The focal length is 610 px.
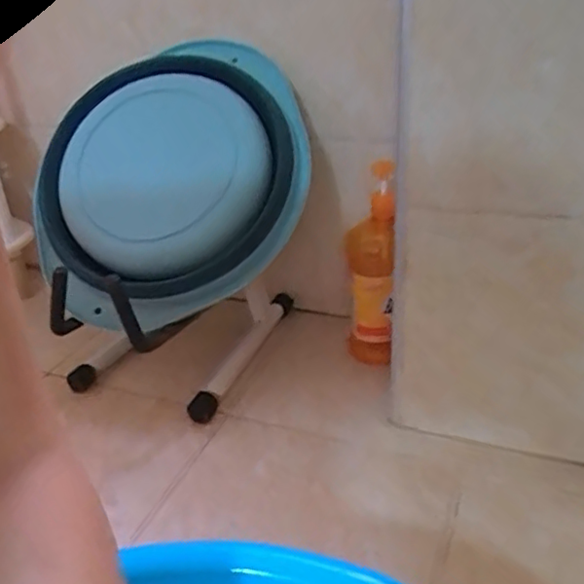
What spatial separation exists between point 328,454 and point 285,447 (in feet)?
0.176

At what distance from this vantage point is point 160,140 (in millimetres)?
780

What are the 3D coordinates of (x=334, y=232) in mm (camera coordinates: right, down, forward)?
(62, -87, 887)

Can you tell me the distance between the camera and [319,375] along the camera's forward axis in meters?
0.865

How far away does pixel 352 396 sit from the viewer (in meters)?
0.807

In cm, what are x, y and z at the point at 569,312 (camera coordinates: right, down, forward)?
(27.7, 2.1, 60.6)

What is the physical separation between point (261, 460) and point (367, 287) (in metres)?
0.260

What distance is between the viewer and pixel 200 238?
29.00 inches

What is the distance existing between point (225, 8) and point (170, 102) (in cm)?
15.8

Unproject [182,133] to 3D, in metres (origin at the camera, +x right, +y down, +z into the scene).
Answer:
(-0.140, -0.202, 0.774)

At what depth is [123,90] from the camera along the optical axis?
0.819 m

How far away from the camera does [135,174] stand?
0.778m

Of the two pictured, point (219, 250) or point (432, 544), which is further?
point (219, 250)

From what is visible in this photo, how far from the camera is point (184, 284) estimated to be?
28.54 inches

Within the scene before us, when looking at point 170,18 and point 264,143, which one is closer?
point 264,143

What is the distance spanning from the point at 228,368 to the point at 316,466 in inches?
9.61

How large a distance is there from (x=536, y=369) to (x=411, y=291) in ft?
0.537

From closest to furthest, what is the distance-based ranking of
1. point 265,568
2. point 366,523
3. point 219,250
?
1. point 265,568
2. point 366,523
3. point 219,250

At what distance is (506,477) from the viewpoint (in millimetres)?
654

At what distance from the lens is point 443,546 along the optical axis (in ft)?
1.930

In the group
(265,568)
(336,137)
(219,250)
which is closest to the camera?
(265,568)

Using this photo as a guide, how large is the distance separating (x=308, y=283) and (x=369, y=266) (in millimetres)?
186

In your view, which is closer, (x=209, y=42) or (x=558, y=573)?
(x=558, y=573)
